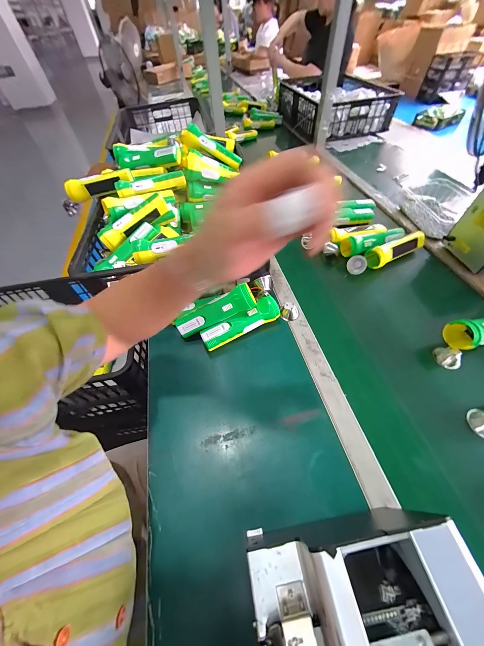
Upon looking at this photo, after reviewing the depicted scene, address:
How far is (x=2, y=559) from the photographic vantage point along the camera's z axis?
16.1 centimetres

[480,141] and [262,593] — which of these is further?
[480,141]

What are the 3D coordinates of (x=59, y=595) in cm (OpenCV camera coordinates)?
(-14.4, 21.5, 18.3)

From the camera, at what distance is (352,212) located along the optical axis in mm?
681

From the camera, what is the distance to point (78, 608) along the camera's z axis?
0.19m

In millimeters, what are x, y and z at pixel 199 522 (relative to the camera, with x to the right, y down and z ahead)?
(-58, 274, 318)

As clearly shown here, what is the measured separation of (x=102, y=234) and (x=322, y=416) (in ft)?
1.86

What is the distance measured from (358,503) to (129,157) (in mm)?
894

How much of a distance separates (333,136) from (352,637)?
4.863 ft

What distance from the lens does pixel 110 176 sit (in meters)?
0.57

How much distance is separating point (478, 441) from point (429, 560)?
28.0cm

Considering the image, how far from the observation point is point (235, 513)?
1.062 feet

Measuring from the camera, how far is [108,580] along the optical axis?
0.22 meters

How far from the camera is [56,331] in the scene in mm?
232

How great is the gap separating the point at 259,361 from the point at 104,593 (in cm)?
33.2

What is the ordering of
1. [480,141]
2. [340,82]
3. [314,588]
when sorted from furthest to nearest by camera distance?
[340,82], [480,141], [314,588]

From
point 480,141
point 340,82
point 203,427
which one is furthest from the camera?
point 340,82

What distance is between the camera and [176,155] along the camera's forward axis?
0.59m

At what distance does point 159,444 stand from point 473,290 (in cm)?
72.9

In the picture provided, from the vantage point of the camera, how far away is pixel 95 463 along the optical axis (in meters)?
0.25

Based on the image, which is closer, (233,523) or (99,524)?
(99,524)

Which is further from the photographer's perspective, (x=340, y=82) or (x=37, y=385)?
(x=340, y=82)

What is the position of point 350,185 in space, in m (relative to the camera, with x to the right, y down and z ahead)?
(0.407, -0.517, 0.870)
